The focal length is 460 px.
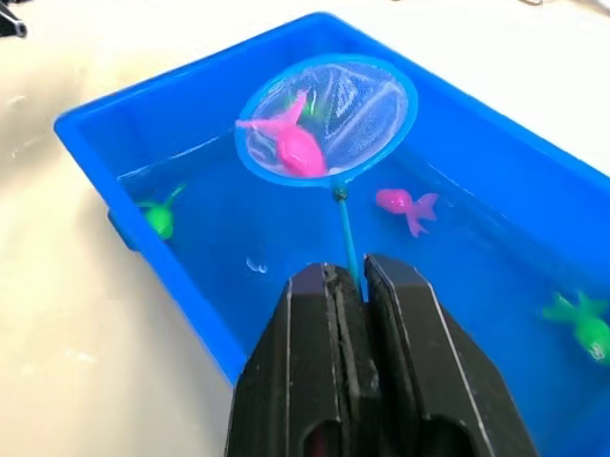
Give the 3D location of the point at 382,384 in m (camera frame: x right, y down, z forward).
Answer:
(0.011, 0.022, 0.063)

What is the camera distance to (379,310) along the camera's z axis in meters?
0.072

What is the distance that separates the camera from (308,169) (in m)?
0.177

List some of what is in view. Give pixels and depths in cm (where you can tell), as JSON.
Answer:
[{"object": "pink fish", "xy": [286, 142], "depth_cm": 18.1}, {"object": "net", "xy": [326, 119]}]

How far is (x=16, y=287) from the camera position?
0.914ft

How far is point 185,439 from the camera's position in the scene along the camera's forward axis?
21.2cm

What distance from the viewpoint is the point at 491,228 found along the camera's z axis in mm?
261

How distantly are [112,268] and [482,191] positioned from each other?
227 millimetres

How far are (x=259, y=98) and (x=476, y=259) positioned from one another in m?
0.145

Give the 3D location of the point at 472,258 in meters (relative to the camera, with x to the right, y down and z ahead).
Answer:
(0.094, 0.017, 0.248)

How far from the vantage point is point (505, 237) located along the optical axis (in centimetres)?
25.6

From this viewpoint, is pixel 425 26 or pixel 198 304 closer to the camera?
pixel 198 304

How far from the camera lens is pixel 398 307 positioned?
6.7 cm

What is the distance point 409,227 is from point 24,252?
0.245m

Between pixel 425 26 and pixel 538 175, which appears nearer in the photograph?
pixel 538 175

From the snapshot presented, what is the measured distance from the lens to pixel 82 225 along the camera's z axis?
0.990 ft

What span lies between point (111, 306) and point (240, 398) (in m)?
0.228

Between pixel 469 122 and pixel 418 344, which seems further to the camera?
pixel 469 122
